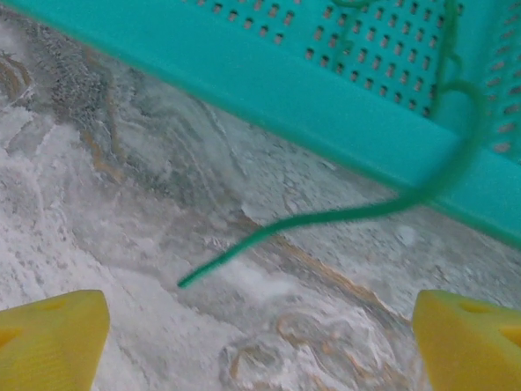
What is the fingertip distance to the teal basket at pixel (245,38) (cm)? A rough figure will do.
7 cm

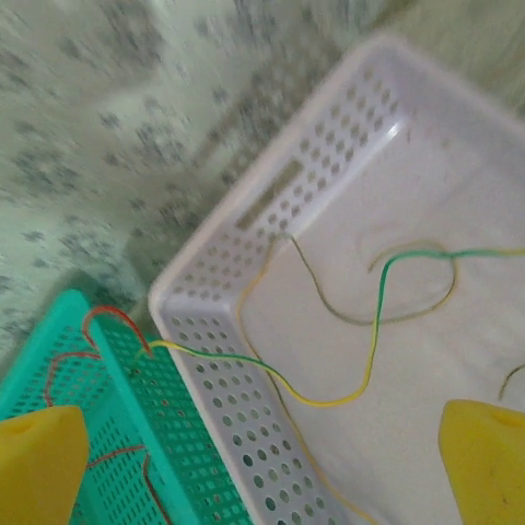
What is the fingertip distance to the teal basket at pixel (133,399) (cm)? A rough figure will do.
23 cm

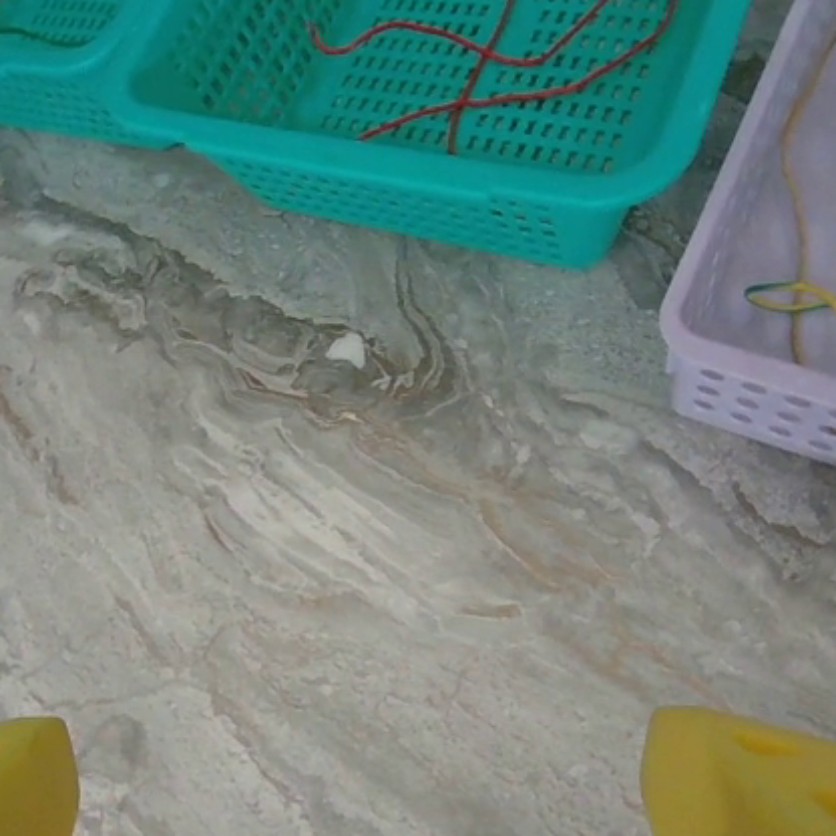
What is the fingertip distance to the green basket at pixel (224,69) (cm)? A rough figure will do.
40 cm

